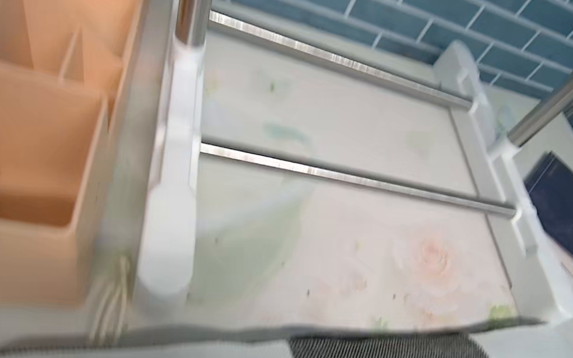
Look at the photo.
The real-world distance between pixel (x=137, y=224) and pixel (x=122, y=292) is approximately five centimetres.
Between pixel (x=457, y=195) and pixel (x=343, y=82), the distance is nineteen centimetres.
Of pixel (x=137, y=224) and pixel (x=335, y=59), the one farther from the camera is pixel (x=335, y=59).
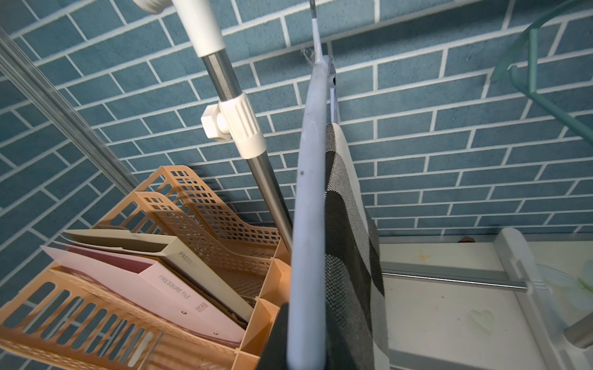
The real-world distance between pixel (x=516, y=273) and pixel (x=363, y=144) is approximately thirty-six centimetres.
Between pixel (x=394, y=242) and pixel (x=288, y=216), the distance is thirty-seven centimetres.
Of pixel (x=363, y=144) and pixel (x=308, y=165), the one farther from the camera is pixel (x=363, y=144).
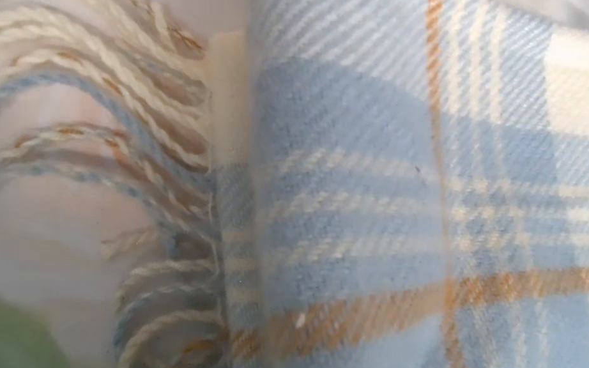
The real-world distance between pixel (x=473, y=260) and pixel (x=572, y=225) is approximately four centimetres.
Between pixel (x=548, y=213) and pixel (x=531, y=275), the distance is two centimetres.
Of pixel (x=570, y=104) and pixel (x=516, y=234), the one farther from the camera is pixel (x=570, y=104).
